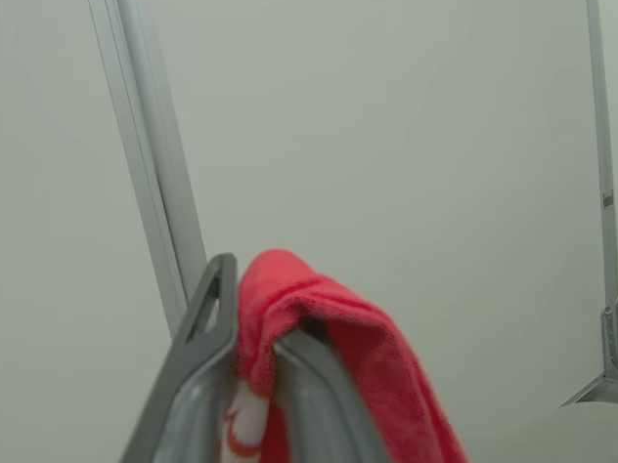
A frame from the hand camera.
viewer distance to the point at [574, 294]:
0.974 meters
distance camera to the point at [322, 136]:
0.652 meters
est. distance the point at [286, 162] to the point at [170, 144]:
0.157 meters
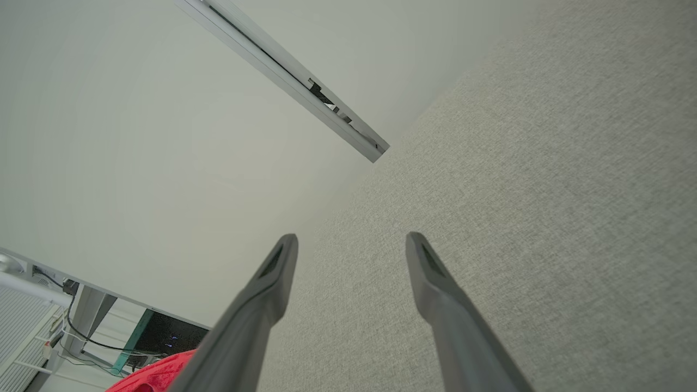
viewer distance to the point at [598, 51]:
0.195 meters
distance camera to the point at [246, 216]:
0.803 meters
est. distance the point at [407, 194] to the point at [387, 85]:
0.433 meters
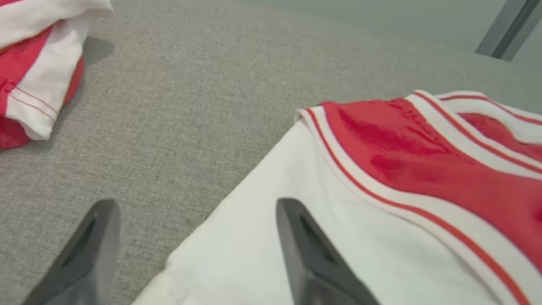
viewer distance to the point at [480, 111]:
0.244 meters
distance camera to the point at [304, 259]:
0.082 meters
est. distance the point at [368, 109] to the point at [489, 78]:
0.172 meters
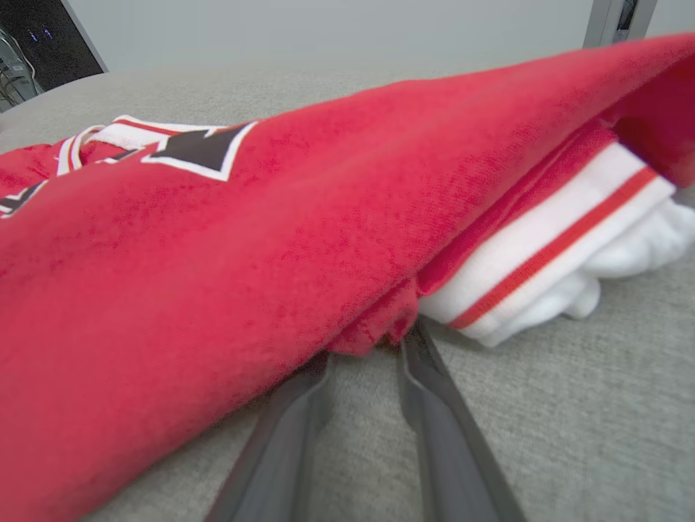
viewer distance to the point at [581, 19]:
0.423 meters
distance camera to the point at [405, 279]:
0.075 meters
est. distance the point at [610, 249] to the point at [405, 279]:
0.044 meters
